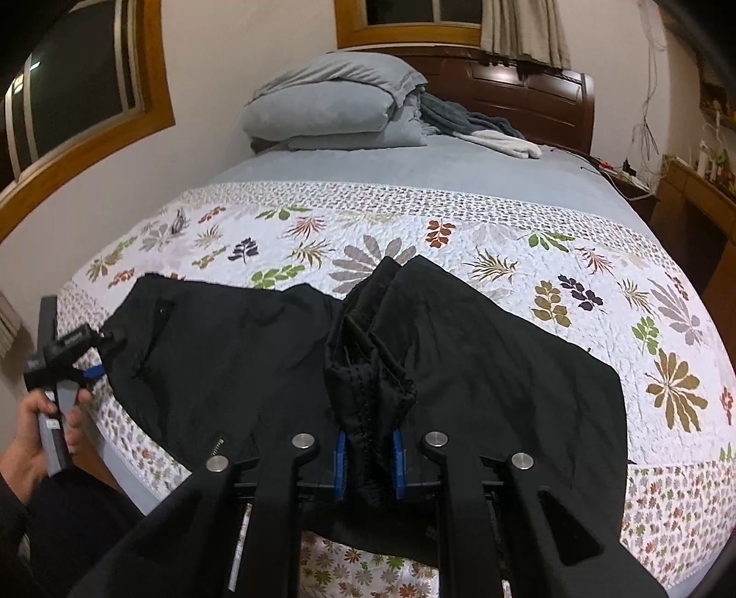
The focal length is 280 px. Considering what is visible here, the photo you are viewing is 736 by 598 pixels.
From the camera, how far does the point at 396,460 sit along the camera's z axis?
0.073 m

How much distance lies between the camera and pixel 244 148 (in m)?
1.666

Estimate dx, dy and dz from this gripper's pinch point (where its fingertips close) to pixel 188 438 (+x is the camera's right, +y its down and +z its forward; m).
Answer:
(-0.167, 0.079, 0.075)

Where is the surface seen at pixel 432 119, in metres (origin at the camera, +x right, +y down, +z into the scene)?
(0.321, -0.972, 1.140)

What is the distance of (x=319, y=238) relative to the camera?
21.46 inches

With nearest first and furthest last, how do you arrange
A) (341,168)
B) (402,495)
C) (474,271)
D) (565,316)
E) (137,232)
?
(402,495) < (565,316) < (474,271) < (137,232) < (341,168)

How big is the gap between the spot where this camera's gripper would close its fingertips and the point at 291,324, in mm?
195

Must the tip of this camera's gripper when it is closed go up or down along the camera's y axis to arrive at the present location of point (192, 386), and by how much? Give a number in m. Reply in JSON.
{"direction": "down", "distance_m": 0.037}

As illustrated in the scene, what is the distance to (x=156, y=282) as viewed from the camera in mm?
356

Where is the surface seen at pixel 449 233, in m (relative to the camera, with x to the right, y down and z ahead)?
(0.159, -0.158, 0.520)

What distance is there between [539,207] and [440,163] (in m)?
0.410

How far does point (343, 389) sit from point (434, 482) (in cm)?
4.1

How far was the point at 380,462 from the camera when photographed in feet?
0.296

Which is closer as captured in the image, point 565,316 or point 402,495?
point 402,495

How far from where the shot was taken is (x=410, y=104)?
40.24 inches

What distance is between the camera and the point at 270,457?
0.068 meters

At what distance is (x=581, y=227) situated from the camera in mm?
500

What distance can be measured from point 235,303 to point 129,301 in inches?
8.67

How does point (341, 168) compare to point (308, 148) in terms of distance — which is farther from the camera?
point (308, 148)

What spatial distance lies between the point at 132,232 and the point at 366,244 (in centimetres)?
76.8

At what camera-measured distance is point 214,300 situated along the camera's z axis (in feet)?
1.067

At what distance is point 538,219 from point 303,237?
52.5 cm

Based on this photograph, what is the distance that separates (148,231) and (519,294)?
3.067 ft

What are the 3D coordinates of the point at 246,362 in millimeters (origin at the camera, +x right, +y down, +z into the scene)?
(-122, 48, 263)

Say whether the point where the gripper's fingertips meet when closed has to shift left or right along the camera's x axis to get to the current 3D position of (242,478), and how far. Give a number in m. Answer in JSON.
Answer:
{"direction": "left", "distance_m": 0.037}

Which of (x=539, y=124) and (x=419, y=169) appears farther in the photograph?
(x=539, y=124)

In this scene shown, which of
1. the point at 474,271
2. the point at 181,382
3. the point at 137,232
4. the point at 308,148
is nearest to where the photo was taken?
the point at 181,382
